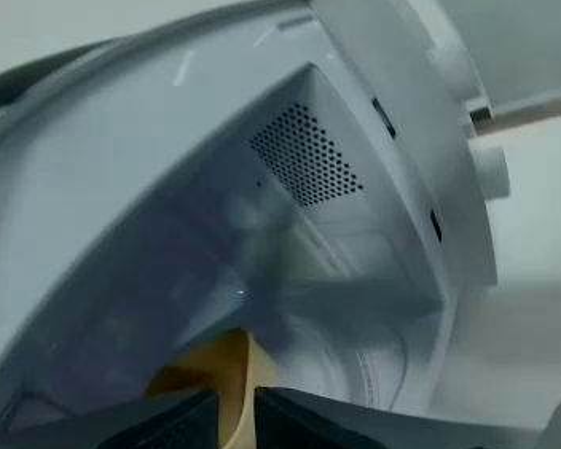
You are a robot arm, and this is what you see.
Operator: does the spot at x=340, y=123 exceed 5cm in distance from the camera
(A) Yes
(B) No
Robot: (A) Yes
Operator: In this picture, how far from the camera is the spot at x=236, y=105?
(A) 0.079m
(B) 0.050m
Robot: (A) 0.079m
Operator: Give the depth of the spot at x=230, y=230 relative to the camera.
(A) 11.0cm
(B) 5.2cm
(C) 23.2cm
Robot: (C) 23.2cm
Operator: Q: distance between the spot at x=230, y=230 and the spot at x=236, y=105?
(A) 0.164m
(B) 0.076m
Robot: (A) 0.164m
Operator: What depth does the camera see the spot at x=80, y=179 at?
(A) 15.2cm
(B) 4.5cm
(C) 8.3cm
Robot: (B) 4.5cm
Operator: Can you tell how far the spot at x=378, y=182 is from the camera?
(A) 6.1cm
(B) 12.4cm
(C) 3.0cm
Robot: (B) 12.4cm
